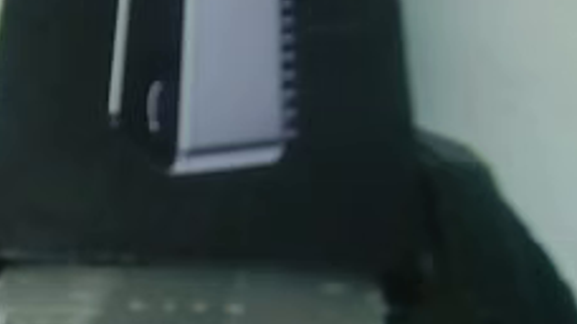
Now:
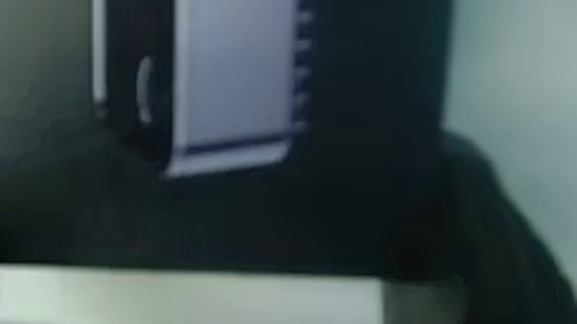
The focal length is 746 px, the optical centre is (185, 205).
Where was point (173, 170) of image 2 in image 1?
moved
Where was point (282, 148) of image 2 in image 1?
moved
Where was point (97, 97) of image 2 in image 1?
moved
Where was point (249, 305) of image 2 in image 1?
out of view
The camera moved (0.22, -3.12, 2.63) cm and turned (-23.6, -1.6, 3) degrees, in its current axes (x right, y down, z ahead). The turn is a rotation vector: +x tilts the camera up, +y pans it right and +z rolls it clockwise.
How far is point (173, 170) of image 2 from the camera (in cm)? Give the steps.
Same point in image 1: it moved, so can't triangulate
Estimated depth ≈ 9.2 cm
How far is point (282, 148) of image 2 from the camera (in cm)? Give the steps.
Same point in image 1: it moved, so can't triangulate
Estimated depth ≈ 9.0 cm
